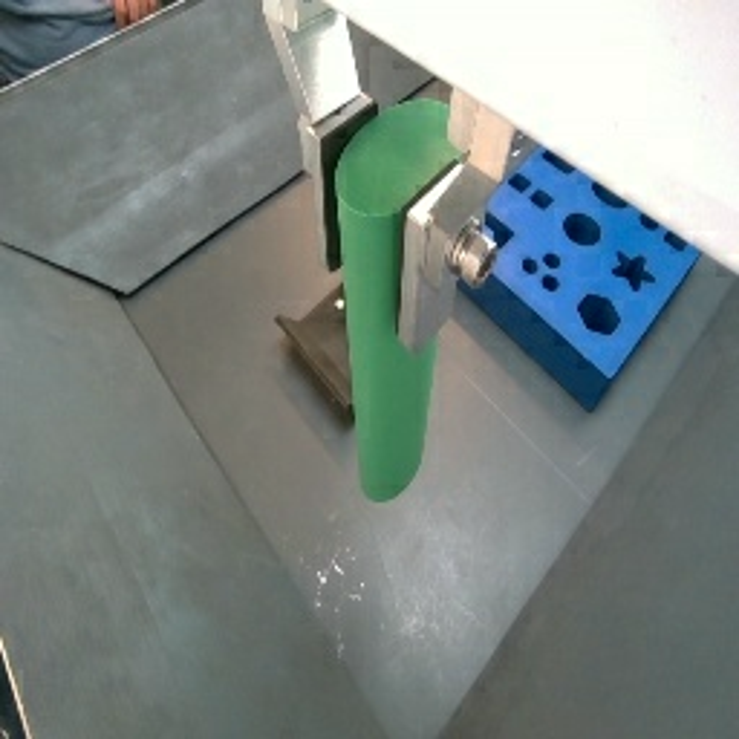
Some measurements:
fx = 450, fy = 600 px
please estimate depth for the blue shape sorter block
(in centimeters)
49.3 cm
